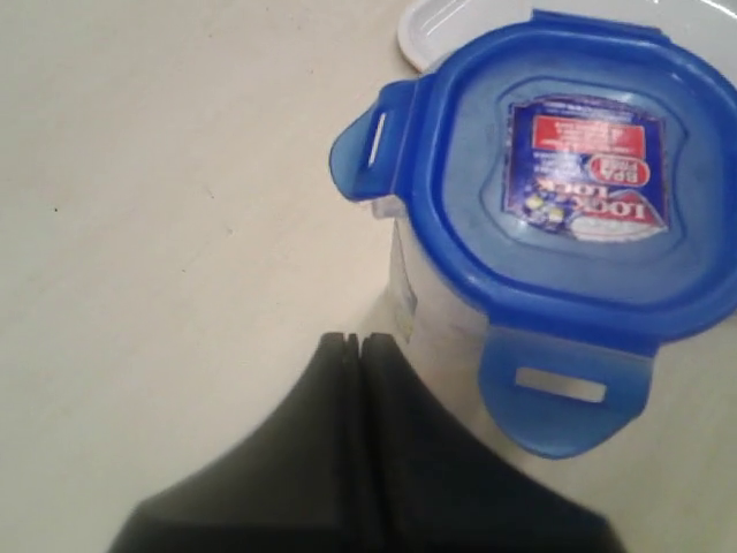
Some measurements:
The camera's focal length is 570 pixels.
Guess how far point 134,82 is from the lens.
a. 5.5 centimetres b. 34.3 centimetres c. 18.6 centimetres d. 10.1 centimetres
b
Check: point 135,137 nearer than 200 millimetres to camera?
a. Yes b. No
b
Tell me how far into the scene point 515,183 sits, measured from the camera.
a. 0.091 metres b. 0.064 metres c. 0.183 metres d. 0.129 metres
d
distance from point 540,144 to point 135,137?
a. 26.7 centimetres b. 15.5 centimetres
a
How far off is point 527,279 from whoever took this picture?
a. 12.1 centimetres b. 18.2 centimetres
a
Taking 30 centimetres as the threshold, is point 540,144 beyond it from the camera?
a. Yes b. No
b
